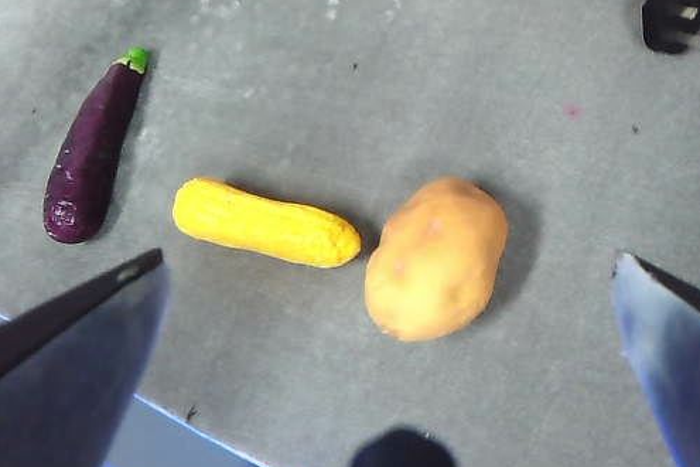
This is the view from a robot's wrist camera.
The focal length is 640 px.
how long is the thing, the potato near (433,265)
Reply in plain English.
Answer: End to end, the potato near (433,265) spans about 8.7 cm.
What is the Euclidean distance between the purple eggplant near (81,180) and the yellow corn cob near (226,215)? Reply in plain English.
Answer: The yellow corn cob near (226,215) lies at a distance from the purple eggplant near (81,180) of about 13.3 cm.
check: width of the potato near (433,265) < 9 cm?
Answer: Yes.
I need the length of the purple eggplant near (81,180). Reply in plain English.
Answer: At its longest, the purple eggplant near (81,180) measures roughly 14.5 cm.
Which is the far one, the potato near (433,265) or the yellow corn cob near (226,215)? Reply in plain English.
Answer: Of the potato near (433,265) and the yellow corn cob near (226,215), the one with the larger depth is the yellow corn cob.
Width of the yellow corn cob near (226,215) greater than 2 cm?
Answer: Yes.
